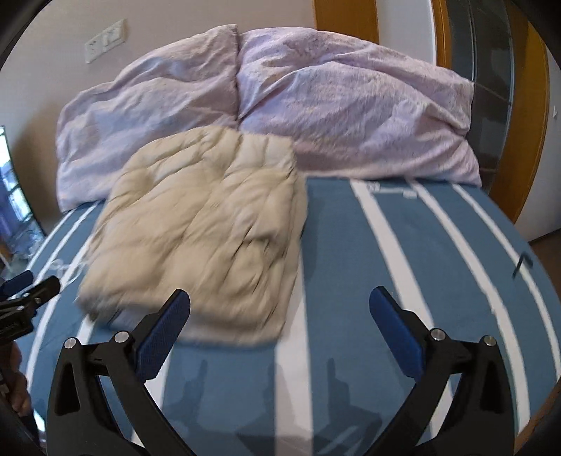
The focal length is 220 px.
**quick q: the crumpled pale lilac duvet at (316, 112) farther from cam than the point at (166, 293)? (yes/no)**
yes

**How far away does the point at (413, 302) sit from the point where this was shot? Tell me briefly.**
Somewhere near 19.1 centimetres.

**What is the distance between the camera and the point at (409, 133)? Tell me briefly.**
Its depth is about 32.0 centimetres.

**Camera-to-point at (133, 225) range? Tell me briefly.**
17.0 centimetres.

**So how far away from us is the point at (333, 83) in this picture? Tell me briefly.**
Maybe 31.6 centimetres.

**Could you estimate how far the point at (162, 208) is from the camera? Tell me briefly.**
19.0 centimetres from the camera.

